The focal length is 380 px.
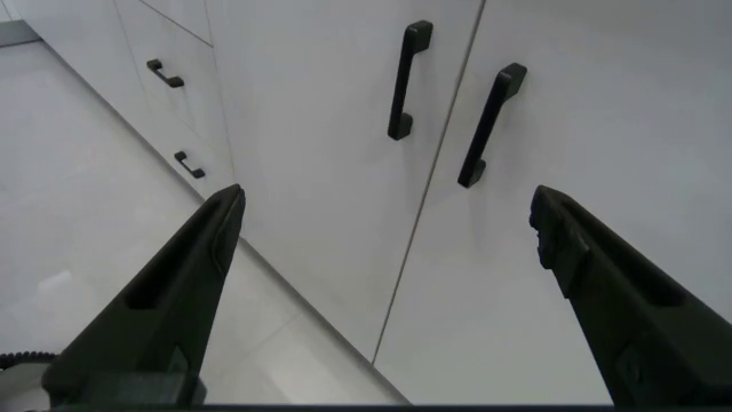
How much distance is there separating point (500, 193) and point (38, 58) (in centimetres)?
194.5

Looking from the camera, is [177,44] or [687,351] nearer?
[687,351]

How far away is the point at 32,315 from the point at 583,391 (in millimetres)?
1004

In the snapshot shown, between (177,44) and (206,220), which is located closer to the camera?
(206,220)

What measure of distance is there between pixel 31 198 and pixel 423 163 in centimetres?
114.7

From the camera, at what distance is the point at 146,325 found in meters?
0.07

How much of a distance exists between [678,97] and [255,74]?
0.45m

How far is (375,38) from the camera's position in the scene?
33.4 centimetres

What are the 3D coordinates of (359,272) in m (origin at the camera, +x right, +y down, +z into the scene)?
(-0.004, 0.100, 0.562)

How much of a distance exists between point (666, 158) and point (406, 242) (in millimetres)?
270

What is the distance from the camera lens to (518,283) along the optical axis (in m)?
0.34

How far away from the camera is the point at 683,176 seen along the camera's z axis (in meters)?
0.21

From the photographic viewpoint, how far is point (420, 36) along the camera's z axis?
0.914 ft

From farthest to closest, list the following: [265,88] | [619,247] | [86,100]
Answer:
1. [86,100]
2. [265,88]
3. [619,247]

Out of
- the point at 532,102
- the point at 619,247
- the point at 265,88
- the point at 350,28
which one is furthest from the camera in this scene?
the point at 265,88

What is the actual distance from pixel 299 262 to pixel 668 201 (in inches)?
22.54

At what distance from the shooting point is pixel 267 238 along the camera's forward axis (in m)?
0.75

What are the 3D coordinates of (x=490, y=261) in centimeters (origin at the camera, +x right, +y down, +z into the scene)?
(12.3, 5.3, 35.7)

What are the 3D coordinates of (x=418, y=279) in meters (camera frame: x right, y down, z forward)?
(0.068, 0.090, 0.459)

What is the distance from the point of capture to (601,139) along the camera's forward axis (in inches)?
9.17

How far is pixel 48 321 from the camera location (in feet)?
2.54

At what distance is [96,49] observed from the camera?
96.8 cm

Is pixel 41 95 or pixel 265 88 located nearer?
pixel 265 88
